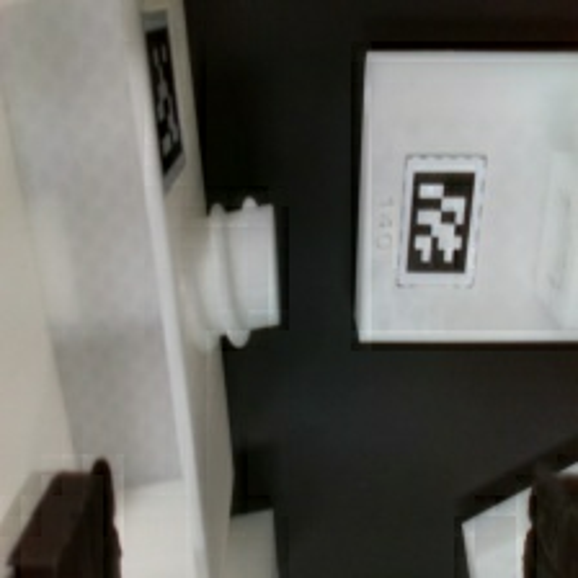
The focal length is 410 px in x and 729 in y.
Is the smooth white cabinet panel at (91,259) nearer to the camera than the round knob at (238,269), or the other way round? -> The round knob
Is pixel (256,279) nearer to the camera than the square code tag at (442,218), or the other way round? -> Pixel (256,279)
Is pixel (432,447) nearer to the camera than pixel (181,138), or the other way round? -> Pixel (181,138)
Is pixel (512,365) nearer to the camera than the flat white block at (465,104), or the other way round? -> The flat white block at (465,104)
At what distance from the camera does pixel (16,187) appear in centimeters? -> Around 13.8 centimeters
